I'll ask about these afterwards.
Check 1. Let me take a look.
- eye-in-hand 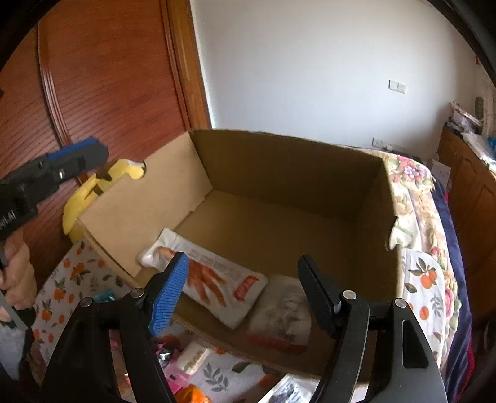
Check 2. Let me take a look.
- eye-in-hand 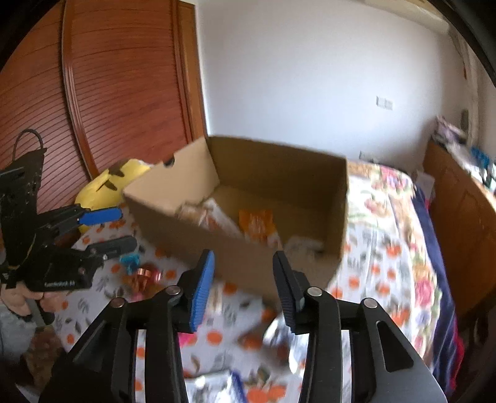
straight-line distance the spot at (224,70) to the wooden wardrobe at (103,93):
60.4 inches
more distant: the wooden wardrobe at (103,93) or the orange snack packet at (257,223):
the wooden wardrobe
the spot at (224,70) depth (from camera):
65.7 inches
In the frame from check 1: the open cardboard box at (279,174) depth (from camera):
10.7 inches
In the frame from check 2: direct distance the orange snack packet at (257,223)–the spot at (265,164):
4.8 inches
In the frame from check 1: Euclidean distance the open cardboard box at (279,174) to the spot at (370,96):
65.6 inches
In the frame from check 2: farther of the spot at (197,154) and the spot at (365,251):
the spot at (197,154)
